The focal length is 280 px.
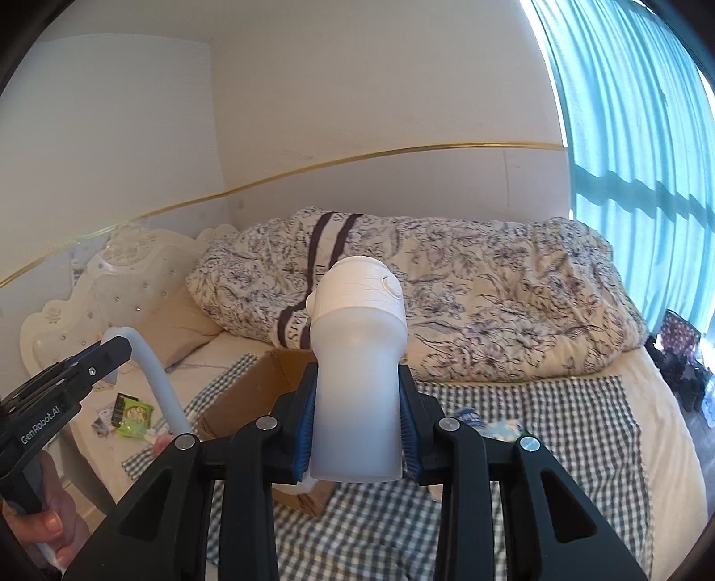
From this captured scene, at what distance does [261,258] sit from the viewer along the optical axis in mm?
1045

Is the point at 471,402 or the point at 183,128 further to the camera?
the point at 183,128

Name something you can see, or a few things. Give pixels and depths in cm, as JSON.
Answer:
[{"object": "box", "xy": [250, 398], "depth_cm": 51.8}, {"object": "checked cloth", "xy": [559, 425], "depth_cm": 38.7}, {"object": "frosted bottle", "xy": [358, 385], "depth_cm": 9.3}, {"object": "bent strap", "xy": [154, 380], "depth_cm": 15.7}]

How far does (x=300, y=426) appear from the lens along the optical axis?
0.079m

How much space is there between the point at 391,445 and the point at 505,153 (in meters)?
1.334

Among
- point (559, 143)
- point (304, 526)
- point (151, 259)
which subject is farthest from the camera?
point (151, 259)

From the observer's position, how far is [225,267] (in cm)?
98.3

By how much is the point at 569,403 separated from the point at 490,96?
1253 mm

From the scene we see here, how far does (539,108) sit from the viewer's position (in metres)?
0.817

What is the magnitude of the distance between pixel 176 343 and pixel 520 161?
1.620 meters

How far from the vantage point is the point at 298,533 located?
30.8 cm

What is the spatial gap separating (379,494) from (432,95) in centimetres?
146.3

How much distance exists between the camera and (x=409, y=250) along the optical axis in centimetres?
89.8

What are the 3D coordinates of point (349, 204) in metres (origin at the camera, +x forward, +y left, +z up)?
(1.388, 0.040, 0.499)

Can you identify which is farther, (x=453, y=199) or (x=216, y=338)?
(x=453, y=199)

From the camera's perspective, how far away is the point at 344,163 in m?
1.308

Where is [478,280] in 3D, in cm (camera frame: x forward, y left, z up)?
(72.8, -34.2, 5.5)

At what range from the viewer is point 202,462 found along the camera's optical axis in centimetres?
6.1
